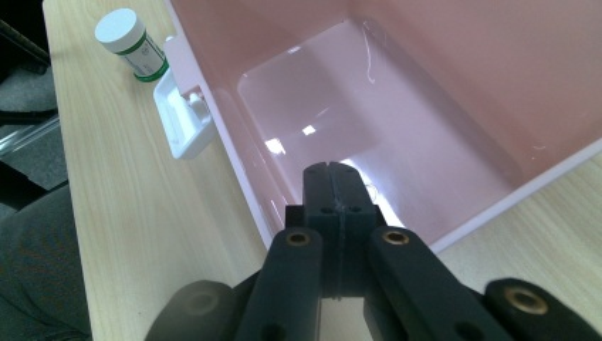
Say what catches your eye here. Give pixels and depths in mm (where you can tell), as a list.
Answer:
- white latch (181, 114)
- small white-capped bottle (134, 44): 270 mm

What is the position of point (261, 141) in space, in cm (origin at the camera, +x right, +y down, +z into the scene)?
(-3.1, -2.3, 25.0)

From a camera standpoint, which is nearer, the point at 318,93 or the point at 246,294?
the point at 246,294

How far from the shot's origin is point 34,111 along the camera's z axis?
1226 mm

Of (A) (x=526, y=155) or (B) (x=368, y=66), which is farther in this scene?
(B) (x=368, y=66)

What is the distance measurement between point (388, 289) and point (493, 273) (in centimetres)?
16.4

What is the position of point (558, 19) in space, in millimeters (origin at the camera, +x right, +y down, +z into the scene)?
(130, -76, 154)

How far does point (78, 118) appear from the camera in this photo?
1.011ft

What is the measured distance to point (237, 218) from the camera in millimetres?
232

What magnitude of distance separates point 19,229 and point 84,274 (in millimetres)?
183

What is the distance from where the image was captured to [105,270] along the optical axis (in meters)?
0.23

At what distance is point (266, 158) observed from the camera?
0.791 ft

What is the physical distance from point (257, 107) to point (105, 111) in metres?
0.16

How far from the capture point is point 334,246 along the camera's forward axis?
8.1 centimetres

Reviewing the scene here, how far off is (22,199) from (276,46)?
1.659ft

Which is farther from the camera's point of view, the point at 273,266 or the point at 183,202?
the point at 183,202

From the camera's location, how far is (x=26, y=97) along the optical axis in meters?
1.34

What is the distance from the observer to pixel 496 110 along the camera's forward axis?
0.689ft
